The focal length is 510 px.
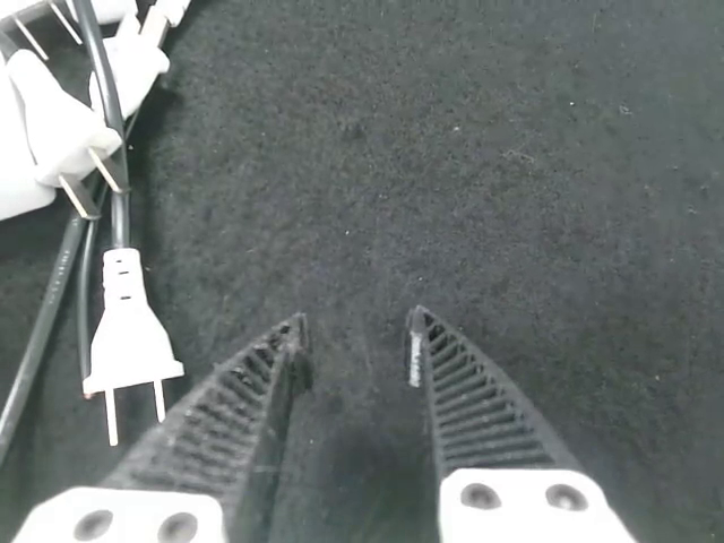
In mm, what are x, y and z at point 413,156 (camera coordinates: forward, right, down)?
(178, 20, -37)

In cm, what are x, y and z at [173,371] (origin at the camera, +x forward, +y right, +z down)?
(14.1, -5.0, 2.9)

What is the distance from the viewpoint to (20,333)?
0.148 meters

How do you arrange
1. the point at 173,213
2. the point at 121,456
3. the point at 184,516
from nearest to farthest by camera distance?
1. the point at 184,516
2. the point at 121,456
3. the point at 173,213

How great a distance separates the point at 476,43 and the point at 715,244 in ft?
0.365

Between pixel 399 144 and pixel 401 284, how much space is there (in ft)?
0.165

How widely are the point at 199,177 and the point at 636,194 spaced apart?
150 millimetres

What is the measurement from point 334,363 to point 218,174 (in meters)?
0.072

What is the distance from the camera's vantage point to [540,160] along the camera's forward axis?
0.598ft

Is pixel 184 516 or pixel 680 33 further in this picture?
pixel 680 33

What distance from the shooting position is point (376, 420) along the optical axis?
0.151 meters

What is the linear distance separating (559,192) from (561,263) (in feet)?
0.084

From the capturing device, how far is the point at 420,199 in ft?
0.568

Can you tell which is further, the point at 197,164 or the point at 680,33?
the point at 680,33

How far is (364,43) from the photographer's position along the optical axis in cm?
18.9

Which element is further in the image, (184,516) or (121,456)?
(121,456)

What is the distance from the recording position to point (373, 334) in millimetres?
158

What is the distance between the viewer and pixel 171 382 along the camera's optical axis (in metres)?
0.148

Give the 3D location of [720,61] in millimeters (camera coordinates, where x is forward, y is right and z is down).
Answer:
(203, 145, -81)

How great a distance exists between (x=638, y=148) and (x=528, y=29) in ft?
0.201

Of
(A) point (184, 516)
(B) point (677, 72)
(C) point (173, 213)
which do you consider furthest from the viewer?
(B) point (677, 72)

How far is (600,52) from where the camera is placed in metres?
0.199

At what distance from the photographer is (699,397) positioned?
0.162 meters
